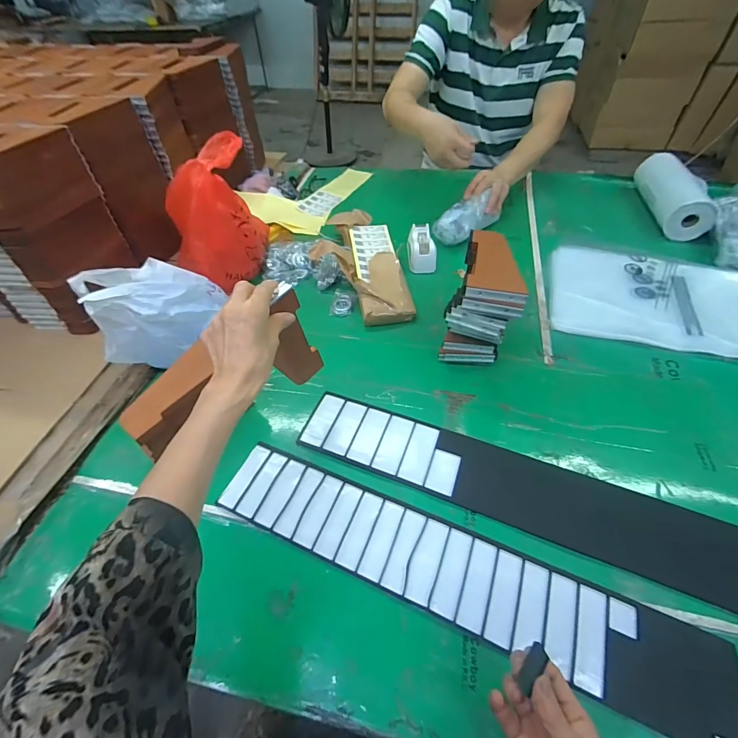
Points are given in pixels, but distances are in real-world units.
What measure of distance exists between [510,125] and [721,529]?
3.542 ft

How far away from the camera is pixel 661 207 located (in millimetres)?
837

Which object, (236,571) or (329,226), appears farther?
(329,226)

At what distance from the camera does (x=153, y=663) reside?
21.5cm

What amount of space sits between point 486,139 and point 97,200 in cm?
103.9

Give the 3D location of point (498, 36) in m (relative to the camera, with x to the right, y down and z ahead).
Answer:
(0.331, -0.854, 0.920)

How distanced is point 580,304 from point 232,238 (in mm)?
668

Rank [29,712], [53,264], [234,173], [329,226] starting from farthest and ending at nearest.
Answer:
[234,173] → [329,226] → [53,264] → [29,712]

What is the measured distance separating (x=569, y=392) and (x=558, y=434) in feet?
0.268

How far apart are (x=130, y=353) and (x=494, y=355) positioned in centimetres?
58.0

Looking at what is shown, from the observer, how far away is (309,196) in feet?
3.383

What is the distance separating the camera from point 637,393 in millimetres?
586

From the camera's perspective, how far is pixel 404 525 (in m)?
0.467

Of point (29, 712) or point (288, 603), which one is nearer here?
point (29, 712)

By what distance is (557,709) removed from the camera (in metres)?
0.303

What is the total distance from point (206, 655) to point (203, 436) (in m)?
0.258

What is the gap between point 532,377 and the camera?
62.4 cm

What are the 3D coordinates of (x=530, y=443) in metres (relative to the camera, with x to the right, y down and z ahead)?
(0.232, 0.105, 0.549)

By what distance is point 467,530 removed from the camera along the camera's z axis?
461 mm

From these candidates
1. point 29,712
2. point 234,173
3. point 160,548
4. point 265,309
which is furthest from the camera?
point 234,173

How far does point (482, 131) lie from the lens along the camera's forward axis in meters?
1.087

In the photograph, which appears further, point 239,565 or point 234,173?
point 234,173

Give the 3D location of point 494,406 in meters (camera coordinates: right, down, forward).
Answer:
(0.191, 0.056, 0.577)
